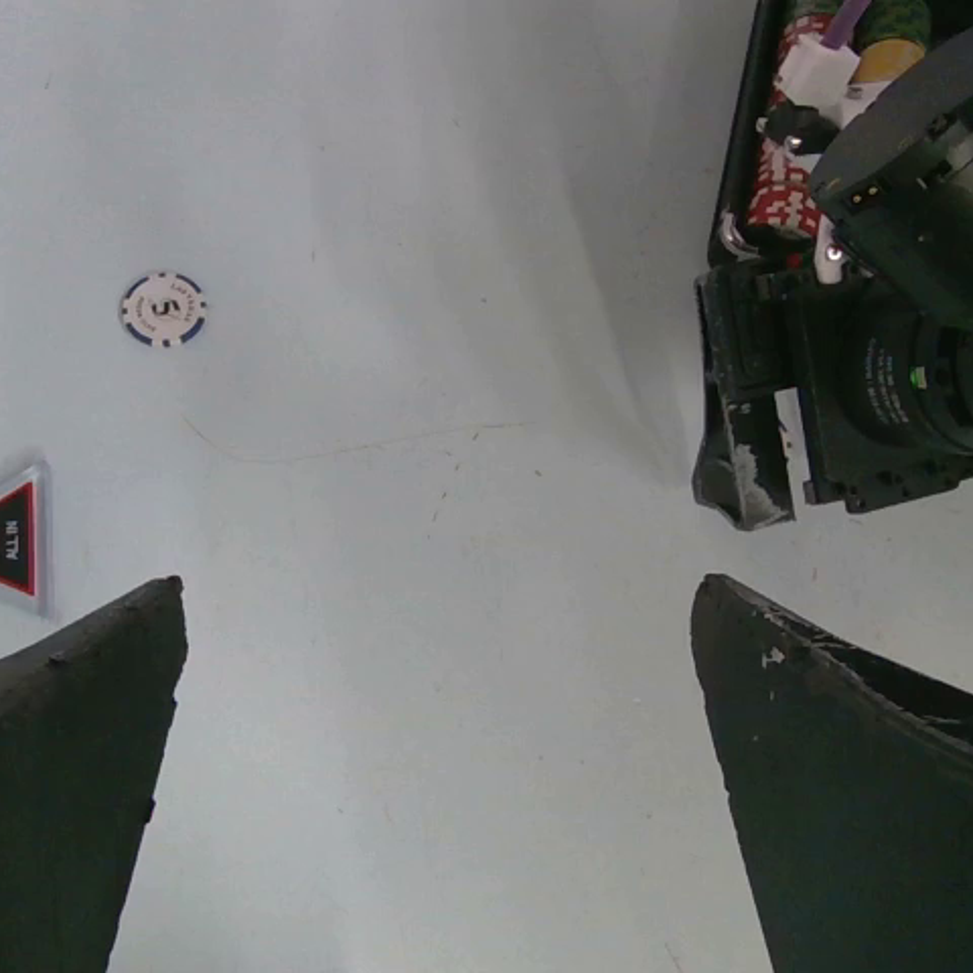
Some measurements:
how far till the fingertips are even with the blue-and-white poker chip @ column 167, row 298 265 millimetres
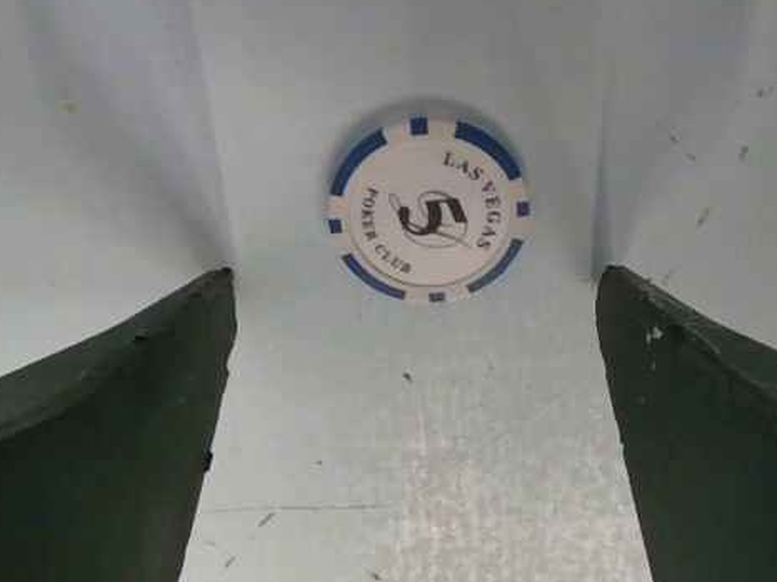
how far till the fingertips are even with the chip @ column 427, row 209 9 millimetres
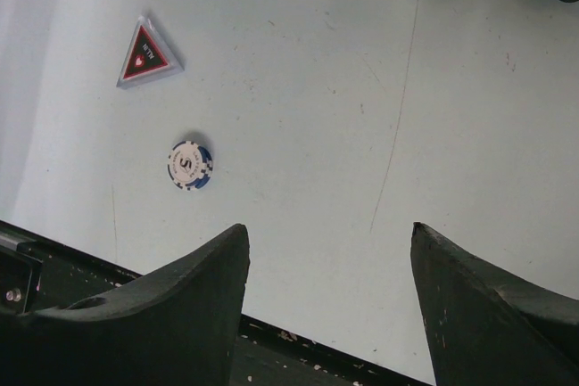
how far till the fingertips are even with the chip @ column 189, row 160 148 millimetres
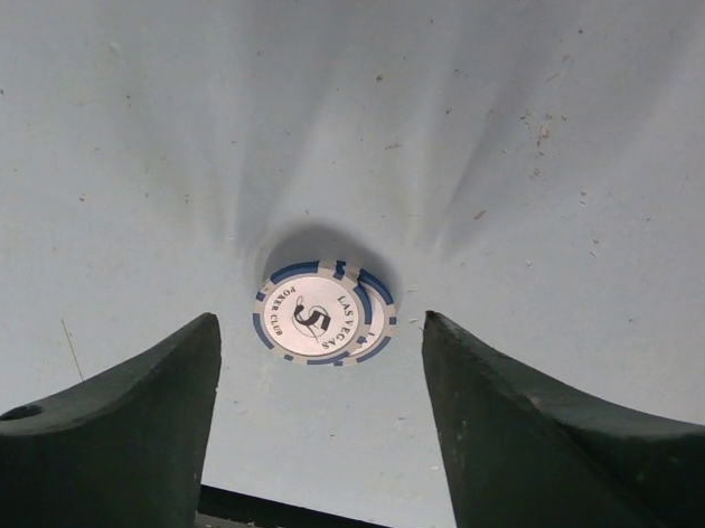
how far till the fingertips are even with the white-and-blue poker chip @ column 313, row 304 10 millimetres
